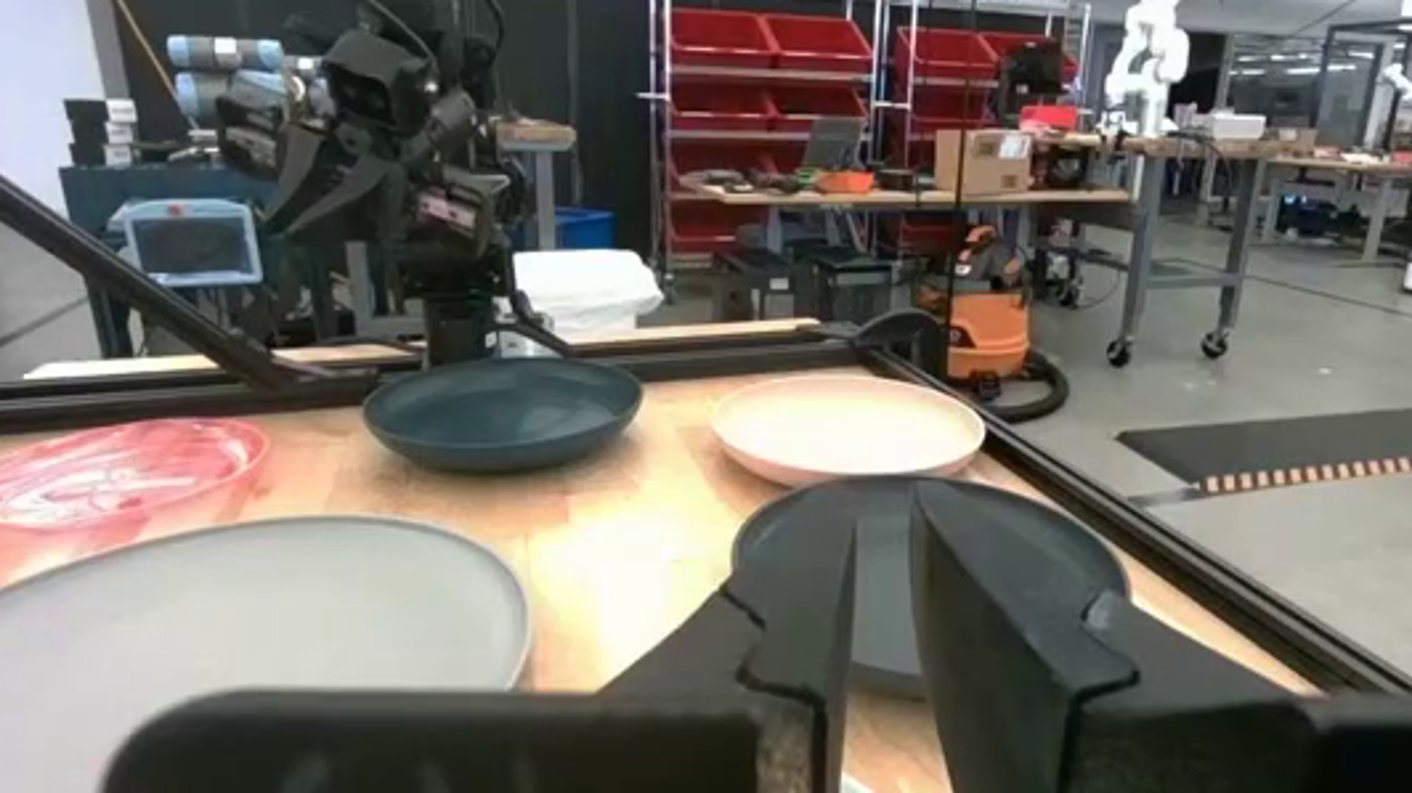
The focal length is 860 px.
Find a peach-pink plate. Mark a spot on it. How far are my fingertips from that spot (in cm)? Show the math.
Where the fingertips would meet: pixel (874, 513), depth ≈ 10.9 cm
Peach-pink plate: pixel (816, 428), depth ≈ 65.0 cm
Forward = object depth − fingertip depth = 65.0 − 10.9 = 54.1 cm
Right of the fingertips ≈ 0.8 cm
Down from the fingertips ≈ 2.8 cm
Distance = √(forward² + right² + down²) = √(54.1² + 0.8² + 2.8²) = 54.2 cm
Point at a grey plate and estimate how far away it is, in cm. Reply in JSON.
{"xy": [295, 603], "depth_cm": 40.0}
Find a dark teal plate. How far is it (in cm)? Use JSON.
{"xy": [513, 415], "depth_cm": 63.9}
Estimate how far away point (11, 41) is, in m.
3.67
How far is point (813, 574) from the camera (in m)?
0.08
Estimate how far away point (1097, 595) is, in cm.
7.4
